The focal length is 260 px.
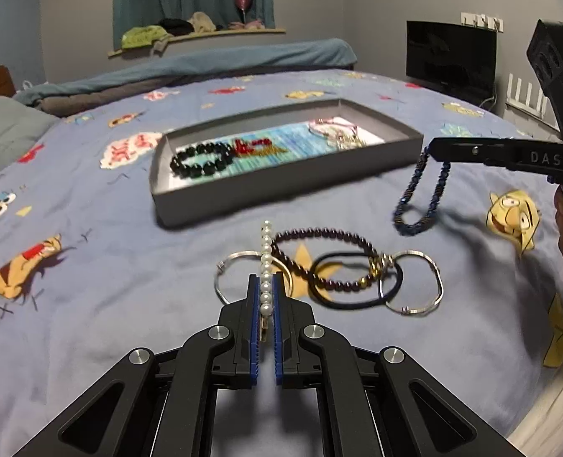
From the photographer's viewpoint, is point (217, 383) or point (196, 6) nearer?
point (217, 383)

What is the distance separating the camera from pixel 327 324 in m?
0.138

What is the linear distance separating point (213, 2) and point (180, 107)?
253.6cm

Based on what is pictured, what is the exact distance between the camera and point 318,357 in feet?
0.228

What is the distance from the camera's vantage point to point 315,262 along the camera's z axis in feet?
0.539

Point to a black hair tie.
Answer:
(351, 282)

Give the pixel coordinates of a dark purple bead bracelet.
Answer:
(321, 244)

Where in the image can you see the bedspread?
[100, 278]

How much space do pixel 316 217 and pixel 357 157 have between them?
82 millimetres

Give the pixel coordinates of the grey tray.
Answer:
(267, 190)

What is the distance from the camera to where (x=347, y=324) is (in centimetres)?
13.8

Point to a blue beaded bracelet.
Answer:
[420,202]

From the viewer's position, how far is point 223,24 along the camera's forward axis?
208.4 cm

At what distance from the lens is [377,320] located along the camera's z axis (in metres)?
0.138

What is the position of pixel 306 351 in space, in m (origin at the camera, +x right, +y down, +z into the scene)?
(0.008, 0.038, 0.072)

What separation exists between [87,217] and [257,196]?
0.190 metres

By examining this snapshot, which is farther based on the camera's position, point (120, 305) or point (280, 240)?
point (280, 240)

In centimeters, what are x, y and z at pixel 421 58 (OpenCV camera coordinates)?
(98.1, -113.9, 128.0)

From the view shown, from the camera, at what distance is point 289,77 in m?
0.923

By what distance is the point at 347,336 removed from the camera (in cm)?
13.2

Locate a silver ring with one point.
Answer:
(225, 278)

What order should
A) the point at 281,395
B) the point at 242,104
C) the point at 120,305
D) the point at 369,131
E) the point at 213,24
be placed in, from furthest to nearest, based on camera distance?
the point at 213,24
the point at 242,104
the point at 369,131
the point at 120,305
the point at 281,395

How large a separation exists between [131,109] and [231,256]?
77.4 cm
